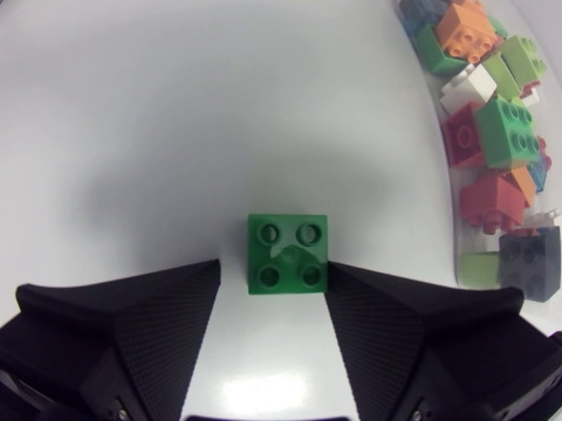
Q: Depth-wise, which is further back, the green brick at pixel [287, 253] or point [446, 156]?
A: point [446, 156]
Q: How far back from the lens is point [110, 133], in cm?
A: 11.4 cm
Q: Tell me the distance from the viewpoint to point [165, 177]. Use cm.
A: 11.7 cm
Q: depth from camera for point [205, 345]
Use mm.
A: 110 mm
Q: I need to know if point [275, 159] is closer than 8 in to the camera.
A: yes
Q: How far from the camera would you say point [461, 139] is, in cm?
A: 12.4 cm
